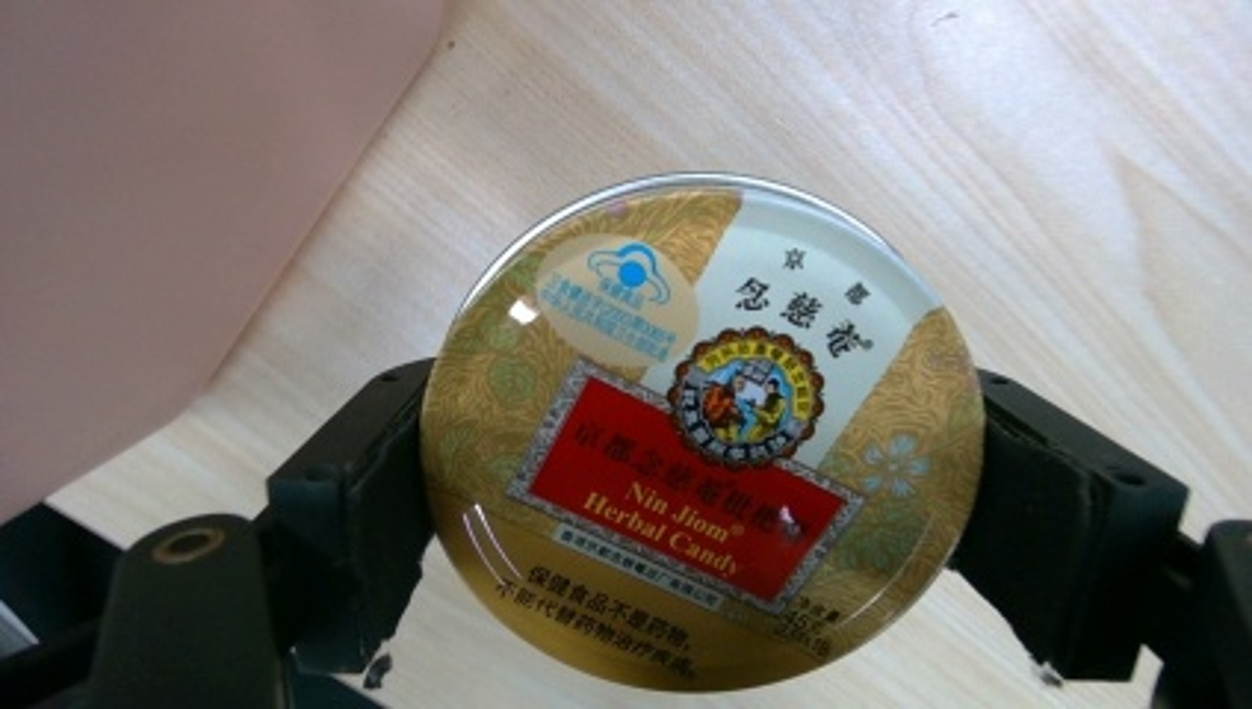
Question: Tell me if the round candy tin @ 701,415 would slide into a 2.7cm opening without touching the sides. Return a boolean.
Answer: false

